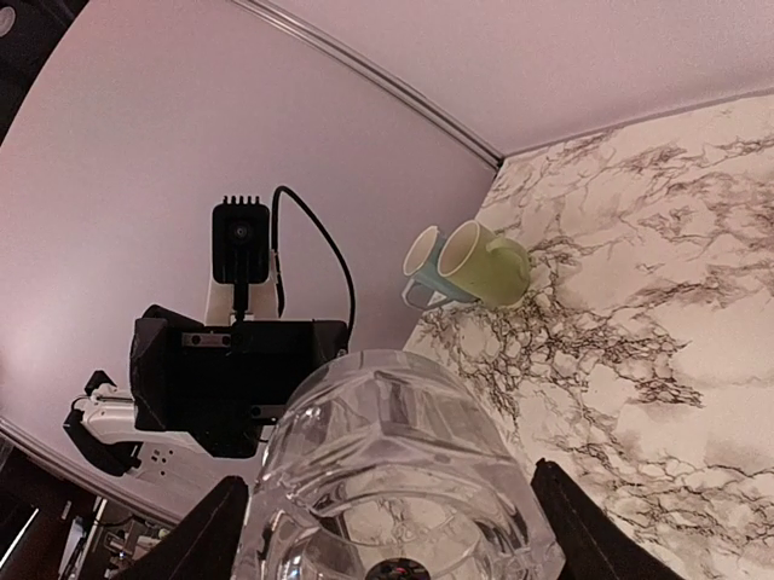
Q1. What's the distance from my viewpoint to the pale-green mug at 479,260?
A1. 47.5 centimetres from the camera.

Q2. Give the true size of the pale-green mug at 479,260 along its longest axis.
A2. Roughly 12.1 centimetres at its longest.

